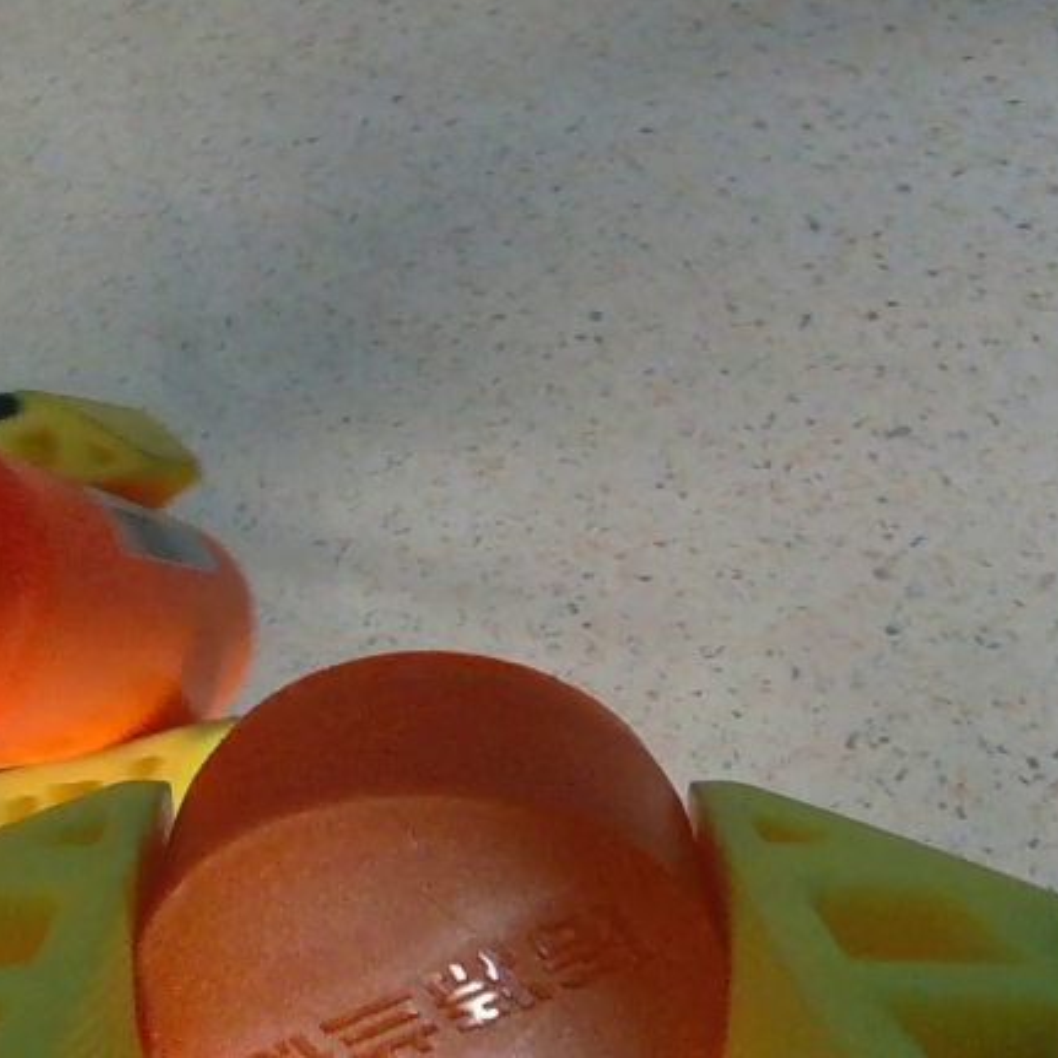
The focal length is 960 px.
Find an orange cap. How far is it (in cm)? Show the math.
Position in the image: (433, 862)
Edges: (165, 855), (700, 855)
Size in the image = 700 - 165 = 535 px
Real size ≈ 4.4 cm
Distance from the camera = focal length × real size / size in the image = 960 × 4.4 / 535 = 7.9 cm
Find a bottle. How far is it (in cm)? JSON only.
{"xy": [3, 602], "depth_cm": 13.5}
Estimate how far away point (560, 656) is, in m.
0.342
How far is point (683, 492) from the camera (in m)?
0.328
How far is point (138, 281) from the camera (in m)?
0.460
